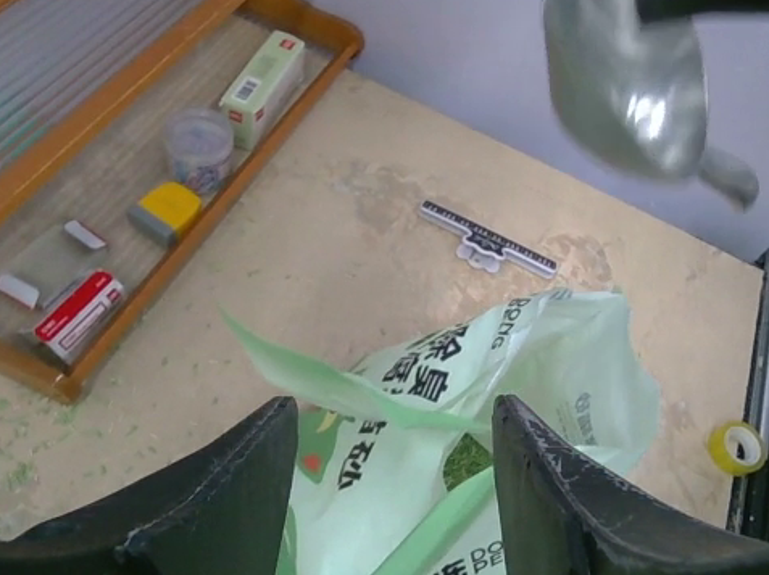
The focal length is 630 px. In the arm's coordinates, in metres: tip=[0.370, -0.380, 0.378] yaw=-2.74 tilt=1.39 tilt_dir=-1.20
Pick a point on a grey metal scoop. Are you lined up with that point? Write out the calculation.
Grey metal scoop: pixel (626, 79)
Going straight down, the gripper lands at: (337, 554)
Error right in the image ≈ 0.099 m
Error up in the image ≈ 0.167 m
Image right, in the arm's axes = (cos(yaw), sin(yaw)) = (cos(-2.74), sin(-2.74)) = (-0.920, -0.391)
Image up, in the arm's axes = (-sin(yaw), cos(yaw)) = (0.391, -0.920)
Move = error right · image right + error up · image up = 0.099 · (-0.920, -0.391) + 0.167 · (0.391, -0.920) = (-0.026, -0.192) m
Target = tip + move = (0.370, -0.380) + (-0.026, -0.192) = (0.344, -0.572) m
Distance to move = √((-0.026)² + (-0.192)²) = 0.194 m
Lined up (within 0.02 m)? 0.194 ≥ 0.02, so no
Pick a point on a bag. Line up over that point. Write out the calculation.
Bag: pixel (426, 393)
Going straight down, the gripper lands at: (337, 554)
Error right in the image ≈ 0.036 m
Error up in the image ≈ 0.069 m
Image right, in the arm's axes = (cos(yaw), sin(yaw)) = (cos(-2.74), sin(-2.74)) = (-0.920, -0.391)
Image up, in the arm's axes = (-sin(yaw), cos(yaw)) = (0.391, -0.920)
Move = error right · image right + error up · image up = 0.036 · (-0.920, -0.391) + 0.069 · (0.391, -0.920) = (-0.006, -0.078) m
Target = tip + move = (0.370, -0.380) + (-0.006, -0.078) = (0.364, -0.458) m
Distance to move = √((-0.006)² + (-0.078)²) = 0.078 m
Lined up before moving (within 0.02 m)? 0.078 ≥ 0.02, so no
